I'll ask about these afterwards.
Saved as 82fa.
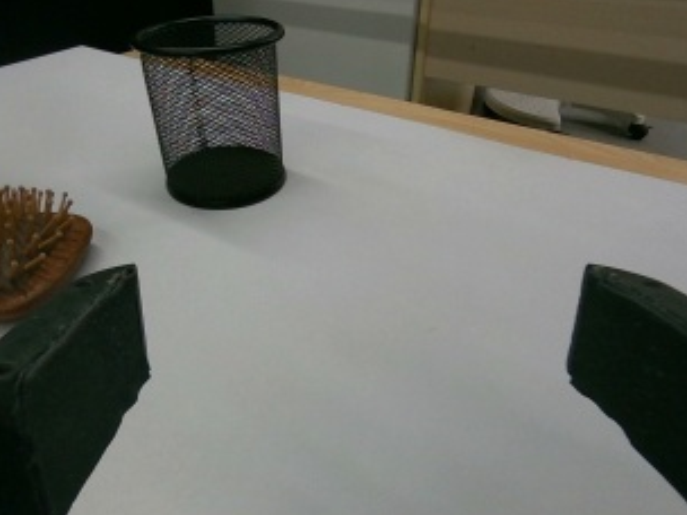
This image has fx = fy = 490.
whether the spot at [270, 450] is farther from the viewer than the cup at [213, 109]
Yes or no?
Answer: No
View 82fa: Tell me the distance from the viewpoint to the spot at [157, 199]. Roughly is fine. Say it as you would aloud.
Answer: Three hundred sixteen millimetres
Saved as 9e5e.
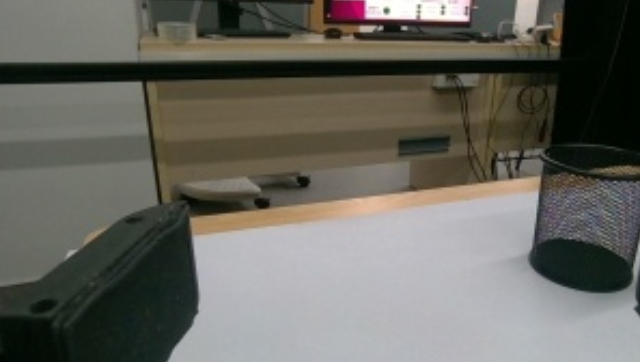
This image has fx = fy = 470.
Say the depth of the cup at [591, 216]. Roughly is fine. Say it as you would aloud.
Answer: Three hundred thirty millimetres
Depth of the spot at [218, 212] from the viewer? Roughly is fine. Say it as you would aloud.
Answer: Two thousand twenty-eight millimetres
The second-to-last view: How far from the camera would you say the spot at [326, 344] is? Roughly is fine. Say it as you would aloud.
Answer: Two hundred nineteen millimetres
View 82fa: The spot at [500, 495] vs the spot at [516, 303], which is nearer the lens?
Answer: The spot at [500, 495]
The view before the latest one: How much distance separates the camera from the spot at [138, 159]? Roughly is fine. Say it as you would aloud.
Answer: Three hundred sixty-four millimetres
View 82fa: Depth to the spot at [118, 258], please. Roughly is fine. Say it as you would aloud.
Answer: Two hundred sixty-four millimetres
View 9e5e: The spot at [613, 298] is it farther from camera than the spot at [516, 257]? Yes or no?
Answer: No
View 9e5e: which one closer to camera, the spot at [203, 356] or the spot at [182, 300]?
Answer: The spot at [182, 300]
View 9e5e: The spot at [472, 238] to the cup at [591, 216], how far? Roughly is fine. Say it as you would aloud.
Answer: One hundred twenty-five millimetres
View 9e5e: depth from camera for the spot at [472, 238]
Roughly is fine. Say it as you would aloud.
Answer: Four hundred thirty-nine millimetres
